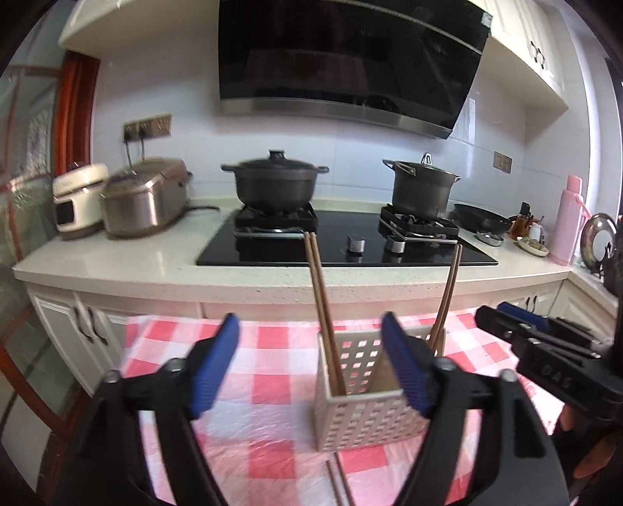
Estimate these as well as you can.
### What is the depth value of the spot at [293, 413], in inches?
That's 10.9 in.

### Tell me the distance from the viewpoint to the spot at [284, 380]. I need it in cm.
Depth: 33.1 cm.

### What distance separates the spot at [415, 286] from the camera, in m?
The depth is 0.442 m.

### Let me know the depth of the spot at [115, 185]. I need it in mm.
Roughly 487 mm from the viewpoint.

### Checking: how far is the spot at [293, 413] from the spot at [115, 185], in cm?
That's roughly 69.9 cm.

